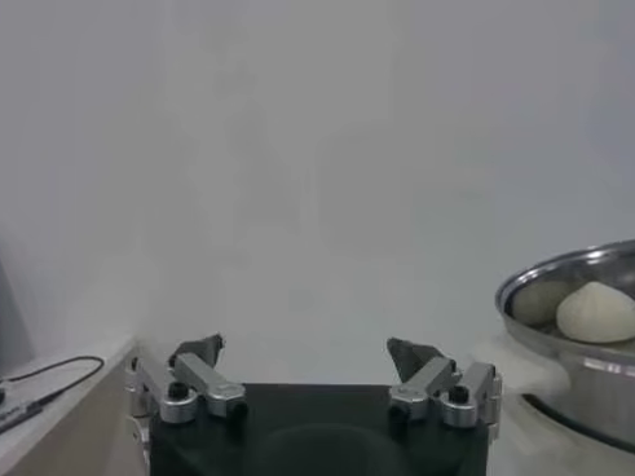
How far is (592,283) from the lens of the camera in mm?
474

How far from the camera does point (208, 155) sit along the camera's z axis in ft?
2.243

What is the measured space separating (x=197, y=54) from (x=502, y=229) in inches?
21.96

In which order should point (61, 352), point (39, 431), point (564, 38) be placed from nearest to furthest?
point (39, 431) < point (564, 38) < point (61, 352)

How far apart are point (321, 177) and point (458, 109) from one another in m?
0.234

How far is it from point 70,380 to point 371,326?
455 mm

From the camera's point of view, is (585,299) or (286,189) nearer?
(585,299)

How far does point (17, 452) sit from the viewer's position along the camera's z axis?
1.361 ft

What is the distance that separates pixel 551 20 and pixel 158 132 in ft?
2.041

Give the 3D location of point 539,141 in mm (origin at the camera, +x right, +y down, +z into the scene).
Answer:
(338, -147, 668)

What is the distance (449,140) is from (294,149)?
0.242 m

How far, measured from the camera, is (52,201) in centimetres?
69.5

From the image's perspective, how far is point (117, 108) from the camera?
2.222 ft

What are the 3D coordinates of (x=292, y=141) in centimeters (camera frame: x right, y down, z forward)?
(-4.0, -15.4, 67.9)

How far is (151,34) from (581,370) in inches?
28.09

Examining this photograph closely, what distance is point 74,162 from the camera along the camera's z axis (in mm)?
688

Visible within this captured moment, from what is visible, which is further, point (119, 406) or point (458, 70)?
point (119, 406)

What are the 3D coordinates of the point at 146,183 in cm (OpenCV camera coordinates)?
(-28.4, -9.1, 68.9)

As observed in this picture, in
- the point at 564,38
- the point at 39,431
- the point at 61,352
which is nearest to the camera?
the point at 39,431

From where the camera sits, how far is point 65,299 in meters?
0.711

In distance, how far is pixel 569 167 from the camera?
0.670m

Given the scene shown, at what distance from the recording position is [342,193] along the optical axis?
0.687 m

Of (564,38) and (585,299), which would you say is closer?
(585,299)
